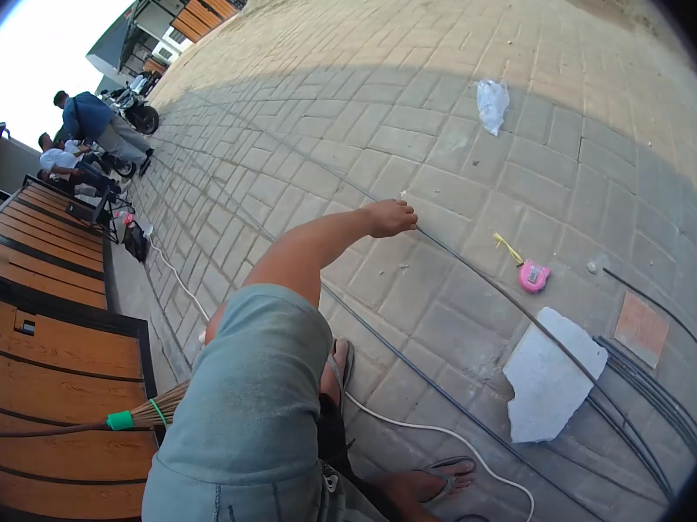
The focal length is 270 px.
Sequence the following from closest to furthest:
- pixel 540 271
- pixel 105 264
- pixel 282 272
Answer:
pixel 282 272 < pixel 540 271 < pixel 105 264

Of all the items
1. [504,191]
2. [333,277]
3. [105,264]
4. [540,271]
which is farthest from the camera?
[105,264]

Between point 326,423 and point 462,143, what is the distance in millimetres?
772

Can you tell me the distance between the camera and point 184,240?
4.194ft

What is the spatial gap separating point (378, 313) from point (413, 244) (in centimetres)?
19.3

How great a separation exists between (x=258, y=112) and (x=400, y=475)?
1771 millimetres

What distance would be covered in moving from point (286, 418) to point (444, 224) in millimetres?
626

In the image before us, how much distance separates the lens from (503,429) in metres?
0.436

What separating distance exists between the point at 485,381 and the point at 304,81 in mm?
1560

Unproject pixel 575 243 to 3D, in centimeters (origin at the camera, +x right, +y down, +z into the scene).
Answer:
(55.2, -4.4, 47.6)

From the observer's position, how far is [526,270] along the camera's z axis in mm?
495

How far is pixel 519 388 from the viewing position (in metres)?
0.397

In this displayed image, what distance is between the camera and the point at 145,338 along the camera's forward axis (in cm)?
97.1

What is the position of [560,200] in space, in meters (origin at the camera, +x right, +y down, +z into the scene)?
(0.552, -0.159, 0.523)

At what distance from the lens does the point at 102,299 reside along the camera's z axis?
1.323 metres

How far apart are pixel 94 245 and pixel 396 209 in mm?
3070

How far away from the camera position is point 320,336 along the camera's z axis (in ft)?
0.773

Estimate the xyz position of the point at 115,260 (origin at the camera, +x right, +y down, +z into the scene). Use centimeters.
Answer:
(-231.9, -1.8, 193.4)

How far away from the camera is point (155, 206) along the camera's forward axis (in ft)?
6.035

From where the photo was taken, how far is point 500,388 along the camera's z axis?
0.476m

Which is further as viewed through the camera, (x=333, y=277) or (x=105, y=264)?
(x=105, y=264)

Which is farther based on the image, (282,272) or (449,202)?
(449,202)

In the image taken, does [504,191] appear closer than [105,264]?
Yes
